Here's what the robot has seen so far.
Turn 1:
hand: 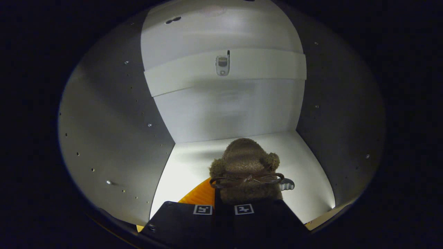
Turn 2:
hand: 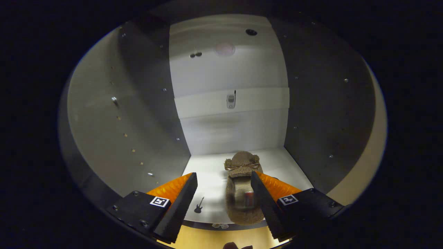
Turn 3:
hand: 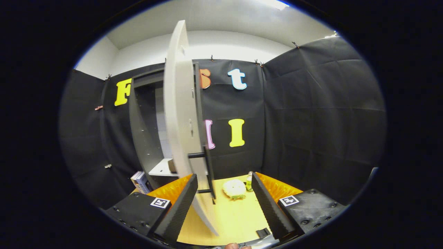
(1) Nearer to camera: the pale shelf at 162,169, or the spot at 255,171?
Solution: The pale shelf at 162,169.
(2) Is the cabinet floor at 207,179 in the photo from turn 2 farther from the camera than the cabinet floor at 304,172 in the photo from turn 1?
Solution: Yes.
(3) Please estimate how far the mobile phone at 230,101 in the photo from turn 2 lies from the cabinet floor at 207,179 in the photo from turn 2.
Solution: 25.5 centimeters.
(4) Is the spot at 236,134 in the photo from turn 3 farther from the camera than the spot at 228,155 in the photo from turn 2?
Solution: Yes.
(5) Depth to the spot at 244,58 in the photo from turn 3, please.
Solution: 96.4 centimeters.
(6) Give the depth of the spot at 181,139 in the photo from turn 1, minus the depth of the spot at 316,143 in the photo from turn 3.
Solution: -28.0 centimeters.
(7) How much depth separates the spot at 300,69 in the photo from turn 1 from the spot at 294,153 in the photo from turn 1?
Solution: 5.2 centimeters.
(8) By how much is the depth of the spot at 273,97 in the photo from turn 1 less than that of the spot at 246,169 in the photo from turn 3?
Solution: 85.8 centimeters.
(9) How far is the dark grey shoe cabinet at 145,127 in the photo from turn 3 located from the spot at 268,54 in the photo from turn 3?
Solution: 150.5 centimeters.
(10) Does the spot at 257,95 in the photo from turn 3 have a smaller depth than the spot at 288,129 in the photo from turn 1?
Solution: No.
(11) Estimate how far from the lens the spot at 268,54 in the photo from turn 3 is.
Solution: 101.2 centimeters.
